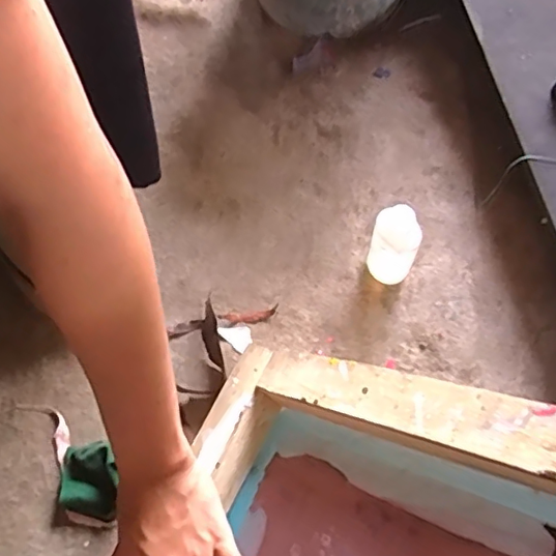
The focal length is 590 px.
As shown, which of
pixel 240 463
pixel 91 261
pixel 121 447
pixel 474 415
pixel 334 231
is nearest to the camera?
pixel 91 261

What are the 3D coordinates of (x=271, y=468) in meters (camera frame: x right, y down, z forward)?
(-0.005, 0.142, 0.436)

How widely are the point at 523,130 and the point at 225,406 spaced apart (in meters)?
0.351

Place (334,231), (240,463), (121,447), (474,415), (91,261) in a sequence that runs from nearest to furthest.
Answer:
(91,261)
(474,415)
(121,447)
(240,463)
(334,231)

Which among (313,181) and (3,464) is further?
(313,181)

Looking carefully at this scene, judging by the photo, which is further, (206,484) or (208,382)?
(208,382)

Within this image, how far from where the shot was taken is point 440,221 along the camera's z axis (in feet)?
1.779

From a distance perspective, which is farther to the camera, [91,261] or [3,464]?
[3,464]

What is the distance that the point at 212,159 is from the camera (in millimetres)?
567

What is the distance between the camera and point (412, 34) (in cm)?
60.9

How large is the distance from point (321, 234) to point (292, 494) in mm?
232

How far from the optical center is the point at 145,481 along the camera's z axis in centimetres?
38.6

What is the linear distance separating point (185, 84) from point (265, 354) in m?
0.306

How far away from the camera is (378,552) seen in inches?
13.72

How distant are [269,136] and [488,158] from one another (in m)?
0.207

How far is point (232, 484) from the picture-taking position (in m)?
0.442

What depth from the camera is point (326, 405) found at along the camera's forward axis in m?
0.389

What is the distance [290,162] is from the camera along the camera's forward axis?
569 millimetres

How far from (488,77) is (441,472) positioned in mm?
367

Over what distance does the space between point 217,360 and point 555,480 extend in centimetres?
28.5

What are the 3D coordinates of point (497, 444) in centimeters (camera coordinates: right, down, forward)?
(11.5, 8.7, 30.4)

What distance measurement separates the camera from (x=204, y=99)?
0.592 m

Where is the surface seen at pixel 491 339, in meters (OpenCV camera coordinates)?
(0.184, 0.053, 0.503)
